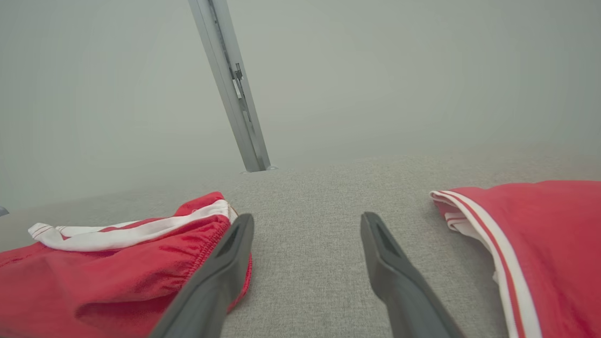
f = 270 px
Is pixel (x=433, y=245) more in the foreground than pixel (x=598, y=72)?
Answer: Yes.
In the actual world, pixel (x=302, y=102) is how far from pixel (x=449, y=242) (millimeters)? Roughly is fine. Digits only.
Answer: 508
Depth comparison between pixel (x=449, y=242) and pixel (x=283, y=215): which is farther?
Answer: pixel (x=283, y=215)
From the camera, how far is pixel (x=245, y=192) (millimeters)? Roughly is fine. Digits only.
Answer: 356
